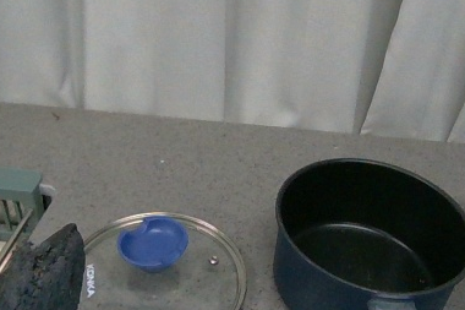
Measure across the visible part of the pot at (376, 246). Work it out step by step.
Actual span ≈ 13.3 cm
Opposite edges: (284, 300), (447, 298)
Span in the image = sqrt((447 - 284)^2 + (300 - 298)^2) = 163 px
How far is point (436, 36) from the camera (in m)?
0.608
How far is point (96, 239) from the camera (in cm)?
49.5
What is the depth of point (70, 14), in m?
0.656
